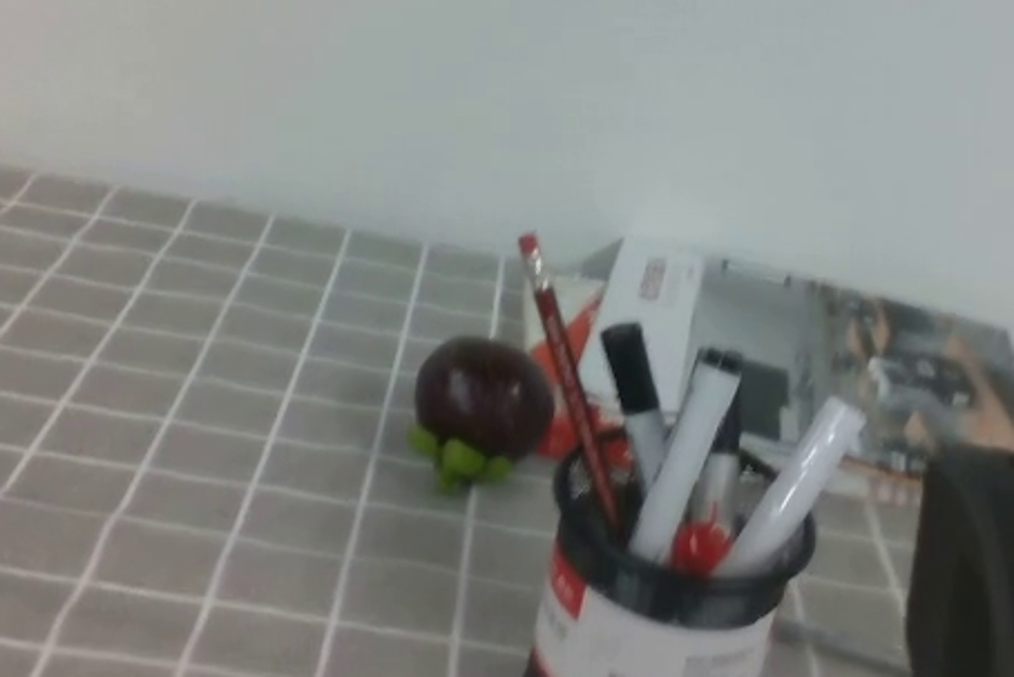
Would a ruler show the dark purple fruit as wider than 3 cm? yes
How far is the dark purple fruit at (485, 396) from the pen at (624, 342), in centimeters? They're about 14.2 cm apart.
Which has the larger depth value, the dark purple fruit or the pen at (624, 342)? The more distant is the dark purple fruit.
